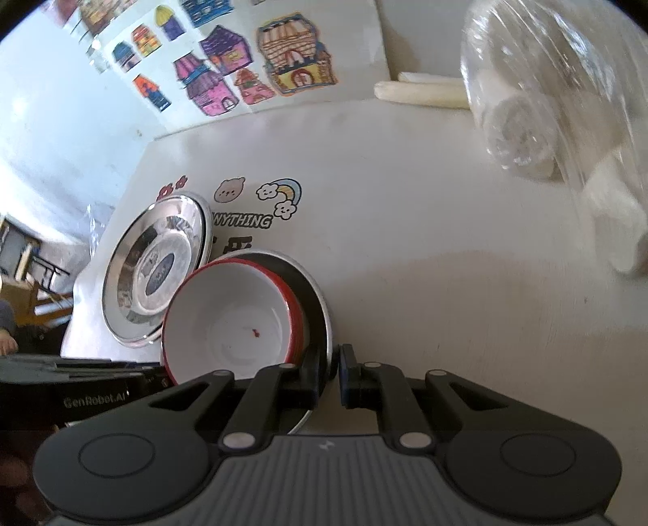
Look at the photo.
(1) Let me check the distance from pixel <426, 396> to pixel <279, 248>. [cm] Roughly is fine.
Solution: 19cm
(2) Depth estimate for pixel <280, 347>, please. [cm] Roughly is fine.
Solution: 16cm
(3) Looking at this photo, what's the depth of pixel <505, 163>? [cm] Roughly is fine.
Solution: 19cm
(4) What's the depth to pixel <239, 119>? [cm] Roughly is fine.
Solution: 35cm
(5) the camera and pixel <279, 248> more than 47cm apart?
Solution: no
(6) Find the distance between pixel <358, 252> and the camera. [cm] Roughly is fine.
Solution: 22cm
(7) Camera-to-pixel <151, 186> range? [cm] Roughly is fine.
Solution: 38cm
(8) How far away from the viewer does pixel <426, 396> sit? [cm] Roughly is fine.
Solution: 8cm
